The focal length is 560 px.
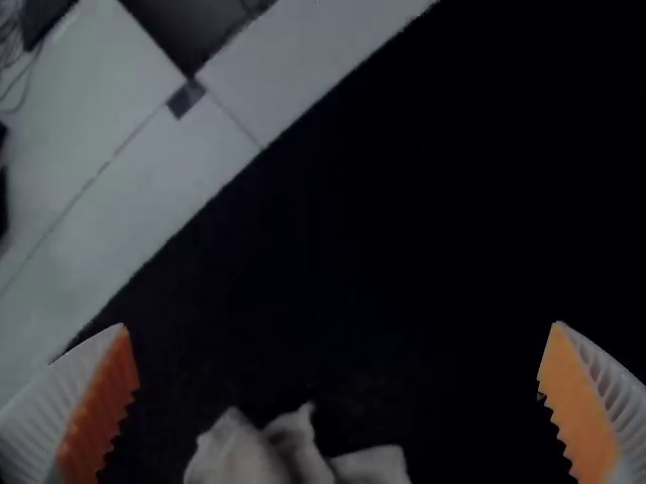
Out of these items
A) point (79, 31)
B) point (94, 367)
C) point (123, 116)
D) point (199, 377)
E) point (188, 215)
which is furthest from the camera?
point (79, 31)

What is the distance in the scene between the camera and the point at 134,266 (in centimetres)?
55.5

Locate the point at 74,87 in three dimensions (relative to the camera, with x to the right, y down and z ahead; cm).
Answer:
(-42.2, -27.2, 79.0)

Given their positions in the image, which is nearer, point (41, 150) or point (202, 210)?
point (202, 210)

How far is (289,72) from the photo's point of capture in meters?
0.569

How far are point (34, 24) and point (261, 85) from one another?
83.1 cm

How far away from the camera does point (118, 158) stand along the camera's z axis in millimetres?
643

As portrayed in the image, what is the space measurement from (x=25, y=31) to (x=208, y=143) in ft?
2.786

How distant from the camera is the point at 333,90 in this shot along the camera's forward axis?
0.510 m

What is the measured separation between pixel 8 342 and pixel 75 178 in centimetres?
24.1

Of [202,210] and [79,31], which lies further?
[79,31]

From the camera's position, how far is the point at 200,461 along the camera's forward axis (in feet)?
1.207

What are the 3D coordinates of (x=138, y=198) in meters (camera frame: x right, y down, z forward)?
(-0.216, -0.061, 0.596)

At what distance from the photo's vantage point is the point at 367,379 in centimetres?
39.1

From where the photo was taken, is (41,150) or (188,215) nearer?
(188,215)

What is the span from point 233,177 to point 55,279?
0.282m

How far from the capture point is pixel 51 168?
2.348ft

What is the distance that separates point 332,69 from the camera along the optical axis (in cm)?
54.3

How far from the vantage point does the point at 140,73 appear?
2.315 feet

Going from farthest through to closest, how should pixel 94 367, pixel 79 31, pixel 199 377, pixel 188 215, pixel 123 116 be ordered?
pixel 79 31
pixel 123 116
pixel 188 215
pixel 199 377
pixel 94 367

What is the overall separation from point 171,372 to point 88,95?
50.8 cm

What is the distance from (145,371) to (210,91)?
0.330 meters

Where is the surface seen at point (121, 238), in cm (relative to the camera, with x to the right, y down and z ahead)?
(-23.2, -1.5, 58.2)
